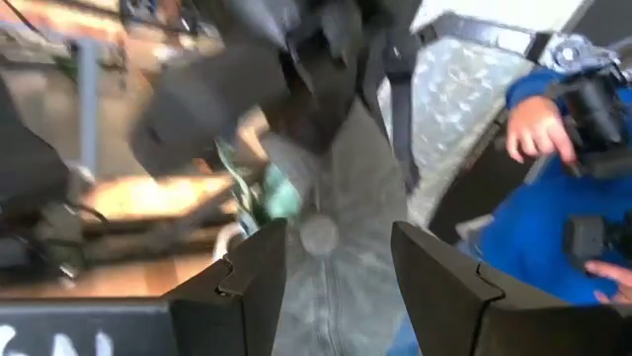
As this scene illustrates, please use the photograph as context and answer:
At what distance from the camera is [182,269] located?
0.467 m

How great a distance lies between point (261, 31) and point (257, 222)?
276mm

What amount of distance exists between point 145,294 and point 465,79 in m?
2.240

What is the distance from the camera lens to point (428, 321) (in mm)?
81

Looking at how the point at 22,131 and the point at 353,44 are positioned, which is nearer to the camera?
the point at 353,44

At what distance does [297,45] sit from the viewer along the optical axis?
0.476 ft

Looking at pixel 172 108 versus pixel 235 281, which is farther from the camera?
pixel 172 108

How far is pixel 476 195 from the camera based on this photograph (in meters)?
2.107

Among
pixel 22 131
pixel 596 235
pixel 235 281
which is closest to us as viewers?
pixel 235 281

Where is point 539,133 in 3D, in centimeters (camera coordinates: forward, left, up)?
(45.9, -32.1, 6.9)

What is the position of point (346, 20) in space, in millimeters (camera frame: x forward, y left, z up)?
(165, -14, 83)

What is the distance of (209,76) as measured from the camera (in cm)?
10.1

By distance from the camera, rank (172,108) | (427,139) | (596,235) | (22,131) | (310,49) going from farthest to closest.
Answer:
(427,139), (596,235), (22,131), (310,49), (172,108)

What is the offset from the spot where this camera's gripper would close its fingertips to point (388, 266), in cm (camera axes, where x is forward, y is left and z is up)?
(6.2, -2.8, -2.7)

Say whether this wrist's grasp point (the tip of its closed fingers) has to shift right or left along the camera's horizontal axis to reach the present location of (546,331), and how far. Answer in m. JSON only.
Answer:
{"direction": "right", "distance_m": 0.023}

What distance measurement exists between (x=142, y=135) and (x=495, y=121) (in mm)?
2267

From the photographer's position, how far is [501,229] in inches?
28.94

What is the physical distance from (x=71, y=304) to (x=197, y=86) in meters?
0.076

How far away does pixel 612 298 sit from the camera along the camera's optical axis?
1.713 ft

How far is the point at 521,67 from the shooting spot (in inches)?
74.17

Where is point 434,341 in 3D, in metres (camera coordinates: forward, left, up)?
(0.079, -0.029, -0.040)

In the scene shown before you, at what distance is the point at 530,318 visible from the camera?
4.9 cm

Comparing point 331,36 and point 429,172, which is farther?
point 429,172

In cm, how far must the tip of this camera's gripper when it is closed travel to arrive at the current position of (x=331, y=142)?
6.8

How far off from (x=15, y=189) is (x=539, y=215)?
32.30 inches

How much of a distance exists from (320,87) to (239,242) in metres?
0.352

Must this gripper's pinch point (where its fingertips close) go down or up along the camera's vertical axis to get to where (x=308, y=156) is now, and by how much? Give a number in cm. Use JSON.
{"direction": "up", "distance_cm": 3.2}
